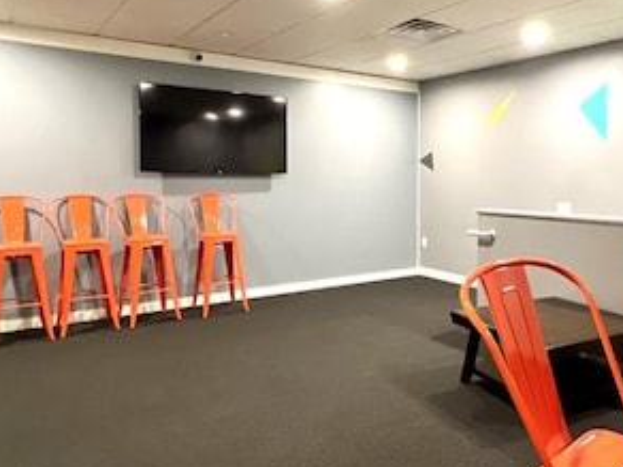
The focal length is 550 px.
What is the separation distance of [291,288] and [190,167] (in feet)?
5.37

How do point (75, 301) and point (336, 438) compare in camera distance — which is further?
point (75, 301)

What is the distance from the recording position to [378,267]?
6619 millimetres

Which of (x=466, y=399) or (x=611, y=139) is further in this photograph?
(x=611, y=139)

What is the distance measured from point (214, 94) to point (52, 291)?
85.4 inches

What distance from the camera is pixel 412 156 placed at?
674 centimetres

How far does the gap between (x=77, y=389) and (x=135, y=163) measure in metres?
2.33

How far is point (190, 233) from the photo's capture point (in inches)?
223

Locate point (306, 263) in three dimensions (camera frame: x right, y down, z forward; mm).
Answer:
(25, 313, 6208)

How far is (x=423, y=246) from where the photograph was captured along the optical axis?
22.2 feet

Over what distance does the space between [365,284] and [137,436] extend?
3.74 metres

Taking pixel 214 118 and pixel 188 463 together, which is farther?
pixel 214 118

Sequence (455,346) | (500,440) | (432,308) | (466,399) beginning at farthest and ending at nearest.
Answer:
(432,308) > (455,346) > (466,399) > (500,440)

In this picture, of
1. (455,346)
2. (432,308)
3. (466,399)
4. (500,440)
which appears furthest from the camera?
(432,308)

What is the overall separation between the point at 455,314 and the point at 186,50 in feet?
11.7

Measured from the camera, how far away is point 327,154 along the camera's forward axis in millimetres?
6203

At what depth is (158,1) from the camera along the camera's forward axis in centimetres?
395

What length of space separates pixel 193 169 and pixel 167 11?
1631 mm

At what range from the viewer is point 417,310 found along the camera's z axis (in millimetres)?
5091

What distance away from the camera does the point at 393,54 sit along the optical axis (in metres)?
5.15

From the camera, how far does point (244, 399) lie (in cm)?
330

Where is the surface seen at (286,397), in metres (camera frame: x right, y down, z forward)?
(-0.09, 0.93, 3.29)

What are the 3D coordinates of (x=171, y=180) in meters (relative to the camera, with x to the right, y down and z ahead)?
(-1.20, -0.52, 5.53)
